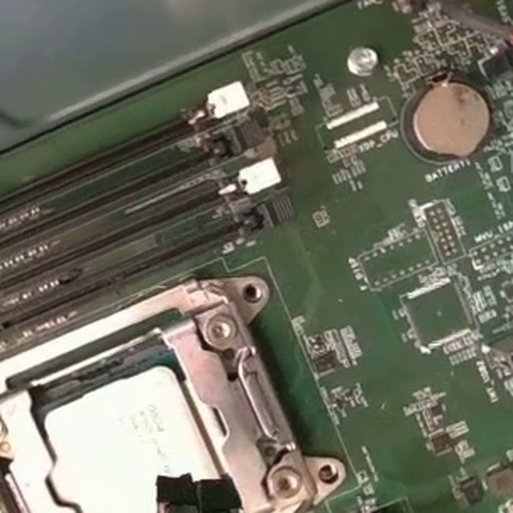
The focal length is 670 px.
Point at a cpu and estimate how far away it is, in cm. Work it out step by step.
Position in the image: (122, 456)
Edge pixels: (57, 491), (199, 429)
Size in pixels = √((199 - 57)² + (491 - 429)²) = 155 px
Actual size ≈ 4.4 cm
Distance from the camera = focal length × actual size / size in pixels = 670 × 4.4 / 155 = 19.0 cm
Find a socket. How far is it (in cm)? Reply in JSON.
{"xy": [249, 376], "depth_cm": 18.4}
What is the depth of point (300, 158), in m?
0.187
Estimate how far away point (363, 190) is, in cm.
18.7
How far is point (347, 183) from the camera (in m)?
0.187
